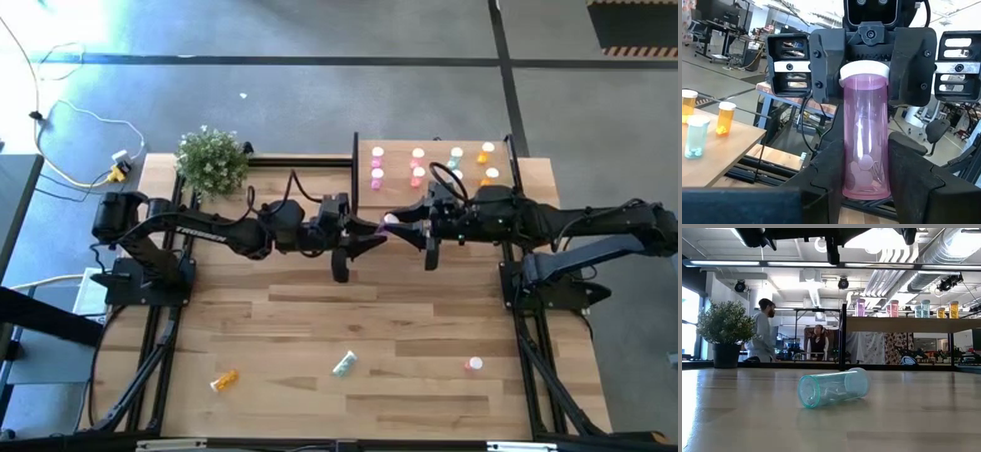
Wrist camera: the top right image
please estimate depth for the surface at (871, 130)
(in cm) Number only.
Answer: 9.7
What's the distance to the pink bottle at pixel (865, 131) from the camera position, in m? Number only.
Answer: 0.097
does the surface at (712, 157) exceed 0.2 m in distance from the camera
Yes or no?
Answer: Yes
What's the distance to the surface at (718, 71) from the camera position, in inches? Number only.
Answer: 190.9
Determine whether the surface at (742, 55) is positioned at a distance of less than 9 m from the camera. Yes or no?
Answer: Yes
